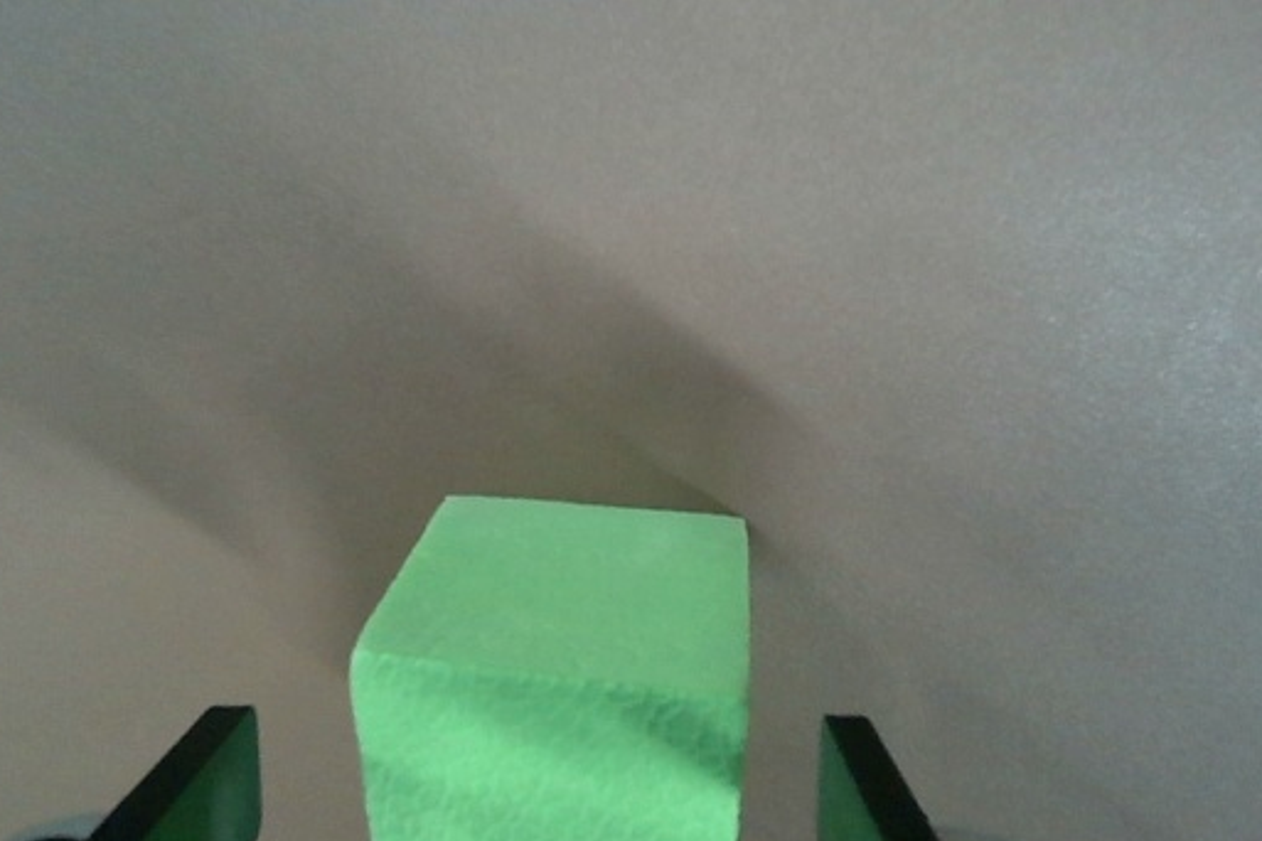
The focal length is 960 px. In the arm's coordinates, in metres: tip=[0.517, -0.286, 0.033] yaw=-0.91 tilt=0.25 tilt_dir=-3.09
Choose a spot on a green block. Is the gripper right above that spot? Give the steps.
Green block: at (557, 724)
Where the gripper would land: (540, 761)
Error right in the image ≈ 0.009 m
Error up in the image ≈ 0.025 m
Image right, in the arm's axes = (cos(yaw), sin(yaw)) = (cos(-0.91), sin(-0.91)) = (0.614, -0.790)
Image up, in the arm's axes = (-sin(yaw), cos(yaw)) = (0.790, 0.614)
Move = error right × image right + error up × image up = 0.009 × (0.614, -0.790) + 0.025 × (0.790, 0.614) = (0.025, 0.008) m
New position = tip + move = (0.517, -0.286) + (0.025, 0.008) = (0.542, -0.278) m
Length of the move = √(0.025² + 0.008²) = 0.026 m
Lined up (within 0.02 m)? 0.026 ≥ 0.02, so no
